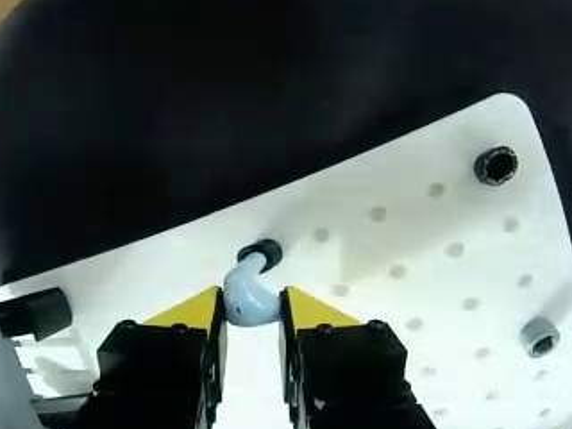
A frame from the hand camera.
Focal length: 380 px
Does the camera see the point at (33, 238) from a shorter distance than the point at (463, 428)? Yes or no?
=> no
Give the 3D distance separating the point at (88, 129) and the point at (92, 213). Report lengths in metres.
=> I get 0.041 m.
Where in the image can you see the pale blue earbud?
=> (243, 295)
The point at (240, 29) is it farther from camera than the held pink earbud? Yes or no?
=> The camera can't see the held pink earbud from here.
